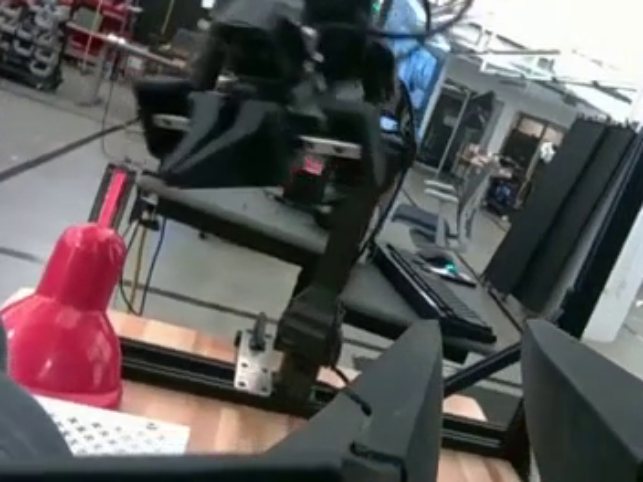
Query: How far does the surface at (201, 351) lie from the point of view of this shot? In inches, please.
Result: 35.5 inches
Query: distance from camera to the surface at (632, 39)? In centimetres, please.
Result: 429.3 centimetres
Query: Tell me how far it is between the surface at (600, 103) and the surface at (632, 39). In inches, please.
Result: 21.5 inches
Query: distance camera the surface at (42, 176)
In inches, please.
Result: 146.8 inches
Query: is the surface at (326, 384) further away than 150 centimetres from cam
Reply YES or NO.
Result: NO
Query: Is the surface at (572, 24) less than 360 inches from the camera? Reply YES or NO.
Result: YES
